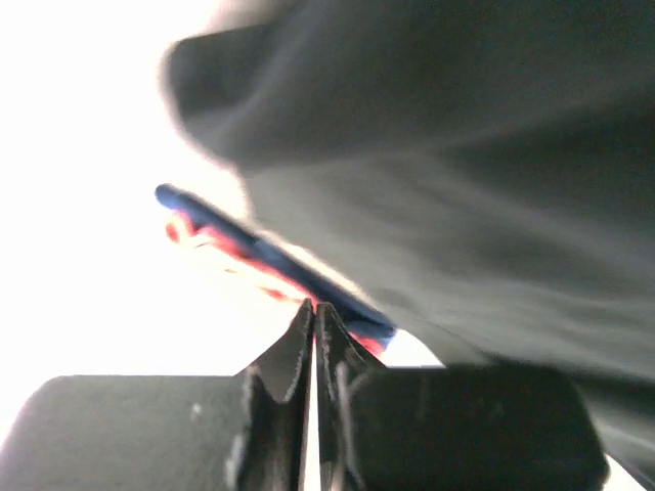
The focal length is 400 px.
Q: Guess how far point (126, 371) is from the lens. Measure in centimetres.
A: 54.7 centimetres
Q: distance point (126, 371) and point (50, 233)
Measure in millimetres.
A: 243 millimetres
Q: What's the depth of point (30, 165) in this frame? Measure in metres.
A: 0.329 metres
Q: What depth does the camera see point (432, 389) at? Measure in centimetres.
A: 3.3 centimetres
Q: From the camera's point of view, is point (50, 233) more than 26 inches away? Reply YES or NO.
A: NO
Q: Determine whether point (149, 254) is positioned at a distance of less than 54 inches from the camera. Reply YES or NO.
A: YES
